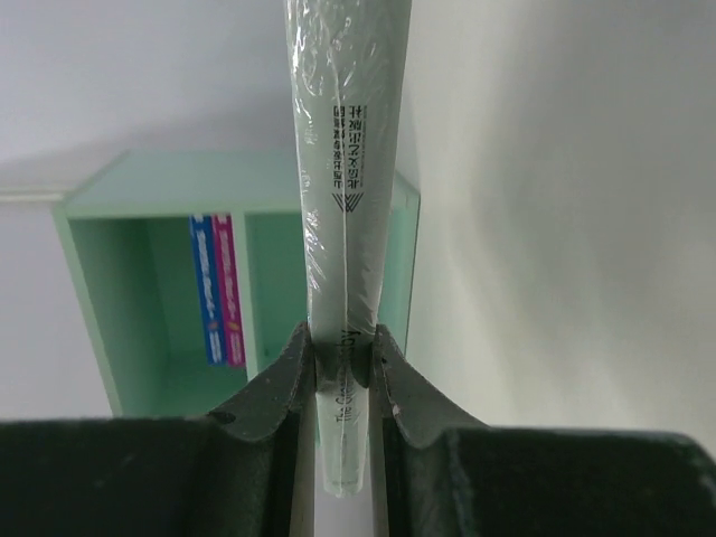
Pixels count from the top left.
In camera coordinates, the point at (x=658, y=322) has a depth of 0.17 meters.
Measured from the camera, the point at (x=333, y=469) is 0.15 meters away.
The point at (x=371, y=110) has a depth from the camera of 0.08 meters.
Of the point at (x=260, y=360) and the point at (x=462, y=349), the one farther from the camera is the point at (x=260, y=360).
